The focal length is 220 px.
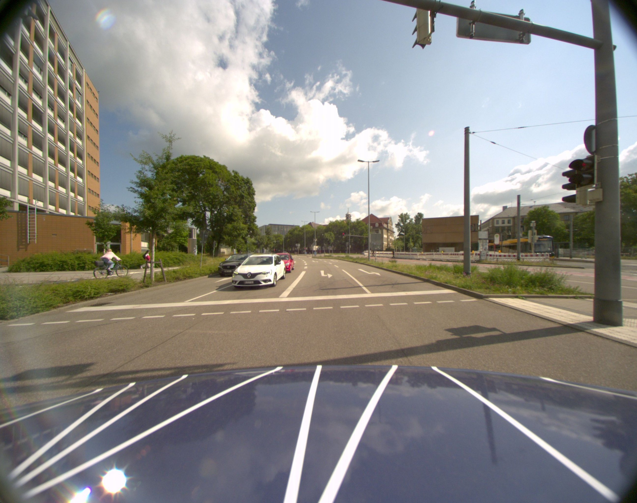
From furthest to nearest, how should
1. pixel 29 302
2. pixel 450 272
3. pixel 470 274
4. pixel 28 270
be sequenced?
pixel 28 270, pixel 450 272, pixel 470 274, pixel 29 302

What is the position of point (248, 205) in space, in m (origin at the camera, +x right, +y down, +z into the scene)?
(-12.66, -8.55, 39.83)

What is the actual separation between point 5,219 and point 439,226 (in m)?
52.8

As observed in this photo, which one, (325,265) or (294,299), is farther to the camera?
(325,265)

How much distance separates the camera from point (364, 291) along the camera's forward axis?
883cm

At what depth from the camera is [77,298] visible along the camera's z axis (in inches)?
283

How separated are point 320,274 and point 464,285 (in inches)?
334

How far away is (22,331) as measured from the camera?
514 centimetres

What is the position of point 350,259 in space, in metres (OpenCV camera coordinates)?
(5.05, 0.88, 36.93)

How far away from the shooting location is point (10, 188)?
86.6 ft

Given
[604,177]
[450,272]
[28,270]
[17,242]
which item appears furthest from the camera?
[17,242]

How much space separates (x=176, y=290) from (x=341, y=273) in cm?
978

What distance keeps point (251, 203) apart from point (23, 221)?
2538 centimetres

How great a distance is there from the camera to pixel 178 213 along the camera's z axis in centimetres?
1173

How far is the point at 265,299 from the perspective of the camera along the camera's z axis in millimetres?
7961

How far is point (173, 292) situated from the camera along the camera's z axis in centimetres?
986

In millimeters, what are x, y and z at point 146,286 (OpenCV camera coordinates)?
(-7670, 1425, 9924)

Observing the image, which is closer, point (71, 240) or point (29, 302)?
point (29, 302)

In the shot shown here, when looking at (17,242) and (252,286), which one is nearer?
(252,286)

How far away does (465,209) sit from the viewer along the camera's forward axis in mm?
10391

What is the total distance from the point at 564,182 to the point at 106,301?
13346 mm

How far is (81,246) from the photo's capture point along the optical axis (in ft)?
75.1

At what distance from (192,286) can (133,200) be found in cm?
518
